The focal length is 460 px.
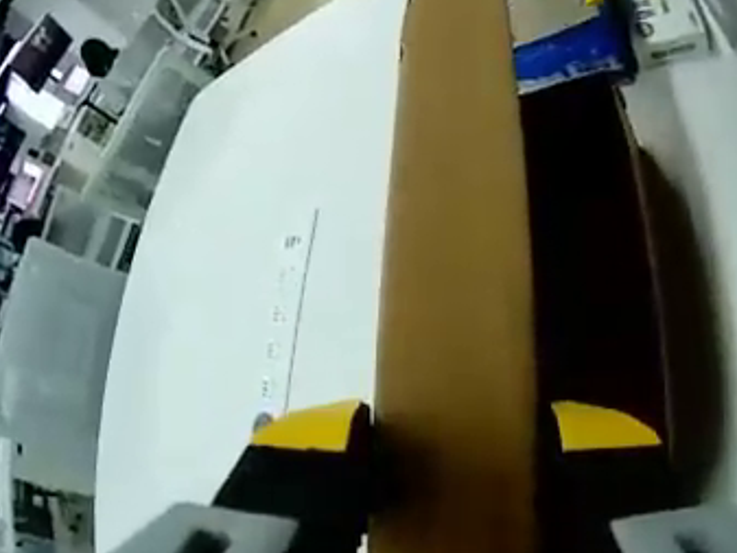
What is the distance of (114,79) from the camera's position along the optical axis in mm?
2628

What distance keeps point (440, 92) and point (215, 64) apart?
4009 millimetres

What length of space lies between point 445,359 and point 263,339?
423 mm

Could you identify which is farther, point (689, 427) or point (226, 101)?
point (226, 101)

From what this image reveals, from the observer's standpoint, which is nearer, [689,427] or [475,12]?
[475,12]

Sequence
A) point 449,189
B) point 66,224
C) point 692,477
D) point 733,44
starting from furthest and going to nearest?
1. point 66,224
2. point 733,44
3. point 692,477
4. point 449,189

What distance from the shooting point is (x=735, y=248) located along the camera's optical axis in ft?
0.741

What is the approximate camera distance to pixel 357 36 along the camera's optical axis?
0.621 m

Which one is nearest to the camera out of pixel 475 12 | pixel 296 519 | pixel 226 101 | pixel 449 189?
pixel 296 519

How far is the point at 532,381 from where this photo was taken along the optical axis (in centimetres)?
11.1

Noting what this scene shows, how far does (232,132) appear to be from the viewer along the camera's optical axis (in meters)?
0.788

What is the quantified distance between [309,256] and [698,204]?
386mm

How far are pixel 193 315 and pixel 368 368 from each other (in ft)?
1.172

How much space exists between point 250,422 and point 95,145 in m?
4.335

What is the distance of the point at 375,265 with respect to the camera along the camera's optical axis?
43.6 cm

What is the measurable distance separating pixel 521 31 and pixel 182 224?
0.679m

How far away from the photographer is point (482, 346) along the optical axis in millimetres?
118

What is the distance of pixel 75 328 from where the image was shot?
3.007ft

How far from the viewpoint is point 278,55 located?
0.794 metres

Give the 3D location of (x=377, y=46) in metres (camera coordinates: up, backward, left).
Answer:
(0.309, -0.572, -0.005)

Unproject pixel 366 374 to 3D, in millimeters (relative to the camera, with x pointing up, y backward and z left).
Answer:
(-87, -401, 3)

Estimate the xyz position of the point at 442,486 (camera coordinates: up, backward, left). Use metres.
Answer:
(-0.054, -0.107, -0.017)

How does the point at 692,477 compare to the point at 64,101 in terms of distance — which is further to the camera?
the point at 64,101
